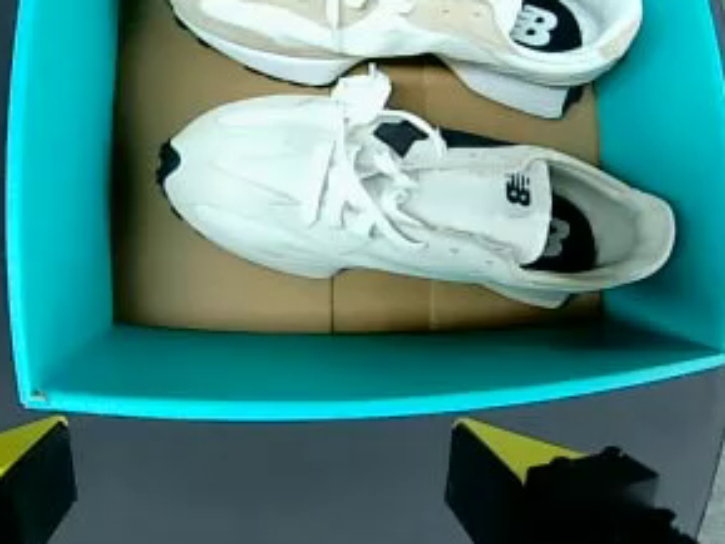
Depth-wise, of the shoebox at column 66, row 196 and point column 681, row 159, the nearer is the shoebox at column 66, row 196.
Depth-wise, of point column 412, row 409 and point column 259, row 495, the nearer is point column 412, row 409.
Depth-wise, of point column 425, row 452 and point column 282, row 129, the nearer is point column 282, row 129.
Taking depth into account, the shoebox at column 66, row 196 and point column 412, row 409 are 19.2 centimeters apart.
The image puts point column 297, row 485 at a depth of 35.4 centimeters.
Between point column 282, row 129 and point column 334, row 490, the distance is 25.3 centimeters.
